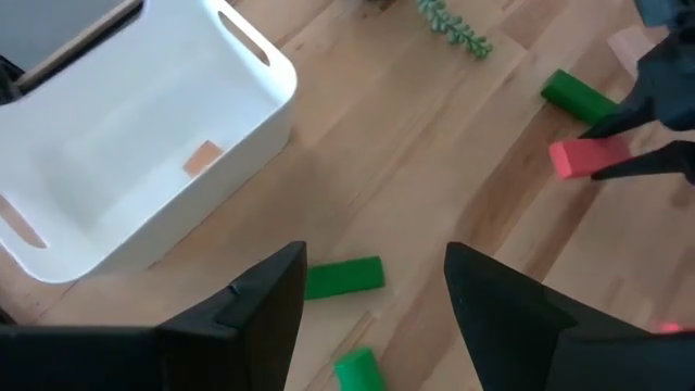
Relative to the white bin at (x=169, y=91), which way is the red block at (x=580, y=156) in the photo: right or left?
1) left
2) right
2)
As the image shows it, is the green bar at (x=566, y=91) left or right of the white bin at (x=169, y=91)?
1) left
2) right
2)
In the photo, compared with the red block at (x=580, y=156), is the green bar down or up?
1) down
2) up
2)
